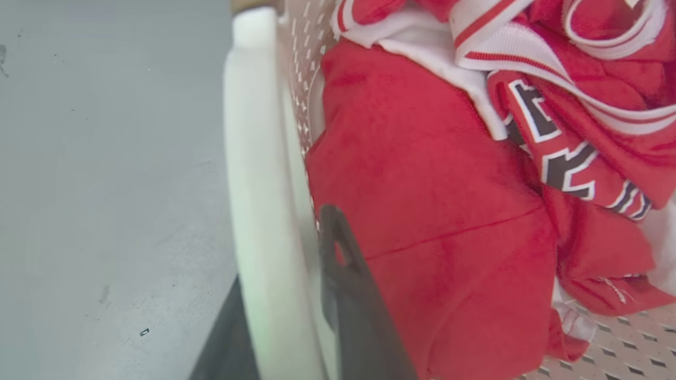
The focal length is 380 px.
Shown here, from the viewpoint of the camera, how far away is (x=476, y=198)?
0.20 m

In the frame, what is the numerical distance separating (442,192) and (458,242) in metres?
0.03

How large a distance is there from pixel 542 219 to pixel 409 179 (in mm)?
76

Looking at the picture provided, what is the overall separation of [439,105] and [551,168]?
0.206ft

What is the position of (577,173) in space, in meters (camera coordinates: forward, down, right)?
(0.192, -0.008, 0.117)

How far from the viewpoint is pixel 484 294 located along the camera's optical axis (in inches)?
7.81

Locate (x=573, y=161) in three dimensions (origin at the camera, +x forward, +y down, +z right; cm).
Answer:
(19.1, -1.4, 11.5)

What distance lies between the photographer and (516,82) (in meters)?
0.19

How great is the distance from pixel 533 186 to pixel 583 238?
1.41 inches

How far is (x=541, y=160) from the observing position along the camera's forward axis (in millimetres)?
192

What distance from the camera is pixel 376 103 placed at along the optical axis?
0.642 ft

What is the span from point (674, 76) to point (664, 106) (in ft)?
0.05

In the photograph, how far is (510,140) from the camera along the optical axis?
0.21 meters

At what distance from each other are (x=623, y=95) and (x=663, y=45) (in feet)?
0.10

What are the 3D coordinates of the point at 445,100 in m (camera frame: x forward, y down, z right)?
(0.208, -0.048, 0.057)

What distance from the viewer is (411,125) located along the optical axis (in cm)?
20.4

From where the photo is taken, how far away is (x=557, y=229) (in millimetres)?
209

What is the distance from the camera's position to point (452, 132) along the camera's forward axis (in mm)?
207
